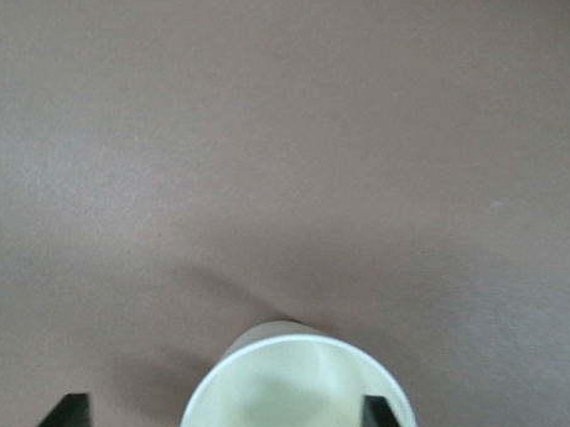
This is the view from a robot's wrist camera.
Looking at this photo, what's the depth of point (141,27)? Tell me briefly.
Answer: Along the camera's viewing axis, point (141,27) is 232 mm out.
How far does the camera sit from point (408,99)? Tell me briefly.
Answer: The distance between the lens and point (408,99) is 241 mm.
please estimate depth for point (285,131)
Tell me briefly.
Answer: From the viewpoint of this photo, point (285,131) is 235 mm away.
